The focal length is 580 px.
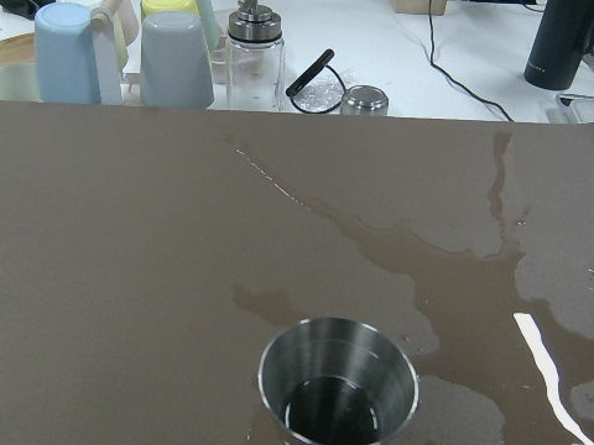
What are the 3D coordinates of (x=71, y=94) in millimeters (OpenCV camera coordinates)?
(-218, -124, 552)

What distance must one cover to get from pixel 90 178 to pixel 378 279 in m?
0.229

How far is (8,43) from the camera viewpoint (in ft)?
2.761

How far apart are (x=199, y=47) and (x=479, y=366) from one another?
38.9 centimetres

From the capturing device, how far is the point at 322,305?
0.349m

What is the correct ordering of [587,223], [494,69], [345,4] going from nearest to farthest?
[587,223]
[494,69]
[345,4]

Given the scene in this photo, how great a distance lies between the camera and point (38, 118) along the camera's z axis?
0.496 metres

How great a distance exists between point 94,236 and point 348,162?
208 millimetres

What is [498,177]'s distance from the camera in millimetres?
471

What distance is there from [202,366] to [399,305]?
0.124 m

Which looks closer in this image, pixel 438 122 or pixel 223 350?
pixel 223 350

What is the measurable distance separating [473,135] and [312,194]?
18.0cm

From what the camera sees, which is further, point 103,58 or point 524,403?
point 103,58

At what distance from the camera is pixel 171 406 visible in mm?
290

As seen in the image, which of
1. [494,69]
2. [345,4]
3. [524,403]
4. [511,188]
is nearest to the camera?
[524,403]

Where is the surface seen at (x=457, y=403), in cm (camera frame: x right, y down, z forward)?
(8.3, 9.4, 30.2)

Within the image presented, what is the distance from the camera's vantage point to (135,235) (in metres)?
0.387

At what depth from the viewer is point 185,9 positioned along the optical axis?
0.577 metres

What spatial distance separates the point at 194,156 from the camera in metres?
0.466

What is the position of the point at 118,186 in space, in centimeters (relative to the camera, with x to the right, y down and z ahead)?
(-13.4, -2.7, 42.9)

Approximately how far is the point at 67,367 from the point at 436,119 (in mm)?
387

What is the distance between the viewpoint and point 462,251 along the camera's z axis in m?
0.396
